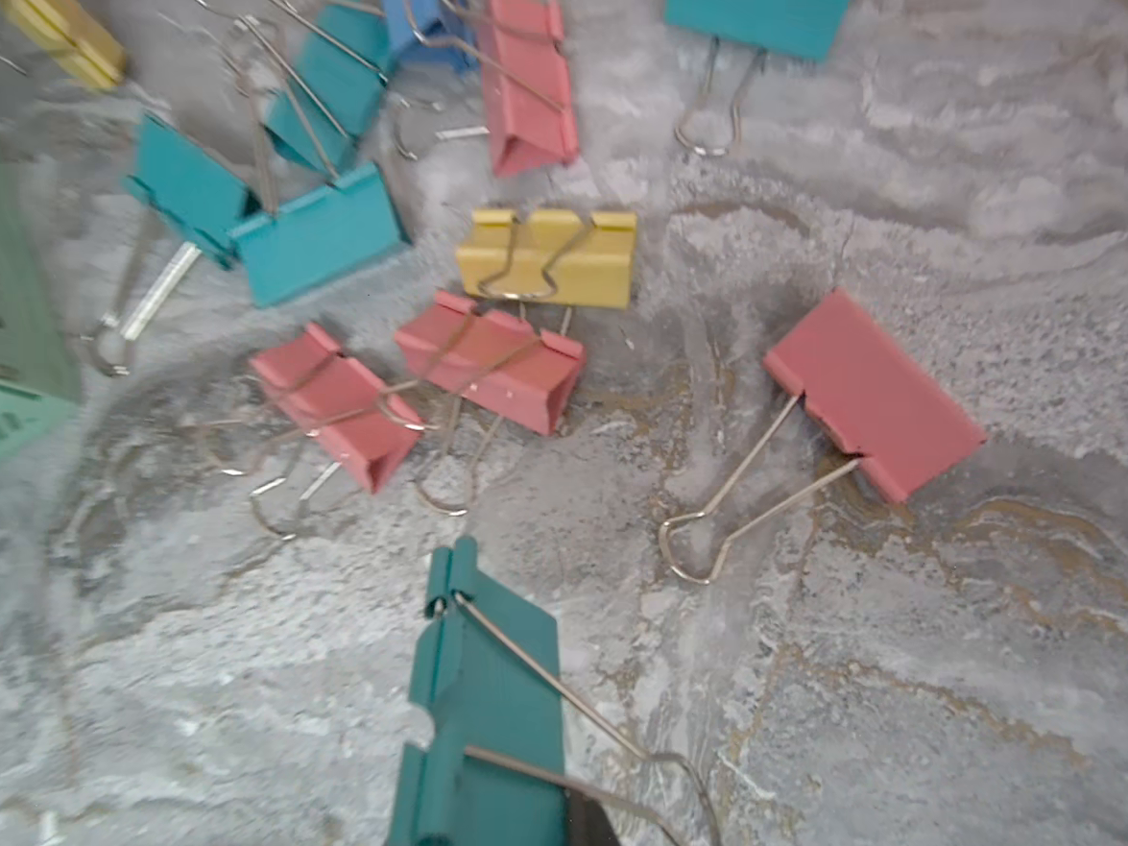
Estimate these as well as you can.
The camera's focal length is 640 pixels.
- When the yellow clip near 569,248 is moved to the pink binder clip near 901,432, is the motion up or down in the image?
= down
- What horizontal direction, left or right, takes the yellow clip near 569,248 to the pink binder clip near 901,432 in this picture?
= right
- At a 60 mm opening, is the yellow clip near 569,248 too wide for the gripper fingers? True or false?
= False.
